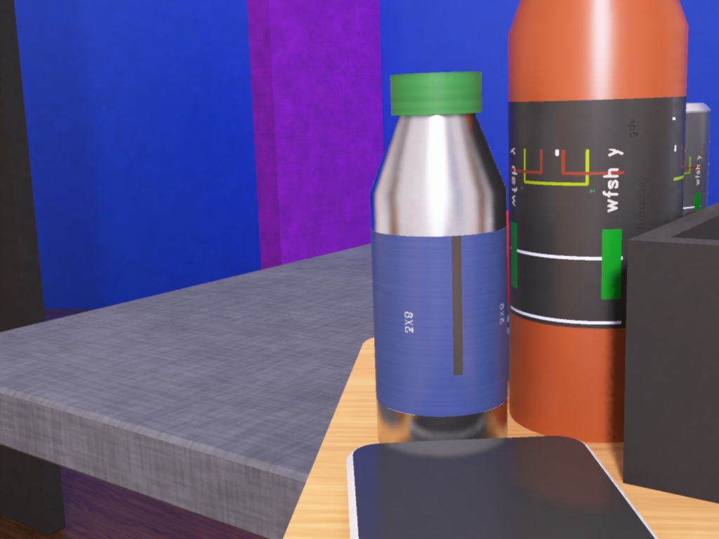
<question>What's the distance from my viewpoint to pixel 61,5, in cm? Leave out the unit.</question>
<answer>330.9</answer>
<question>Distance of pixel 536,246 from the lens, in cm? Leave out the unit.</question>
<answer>31.3</answer>
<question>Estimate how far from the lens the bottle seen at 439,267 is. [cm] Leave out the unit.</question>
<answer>29.1</answer>
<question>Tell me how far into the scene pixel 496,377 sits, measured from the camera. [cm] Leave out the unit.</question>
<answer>30.6</answer>
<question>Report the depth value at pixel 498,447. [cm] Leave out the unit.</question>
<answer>29.1</answer>
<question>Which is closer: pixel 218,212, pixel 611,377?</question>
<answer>pixel 611,377</answer>
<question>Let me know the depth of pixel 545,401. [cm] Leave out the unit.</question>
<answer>31.9</answer>
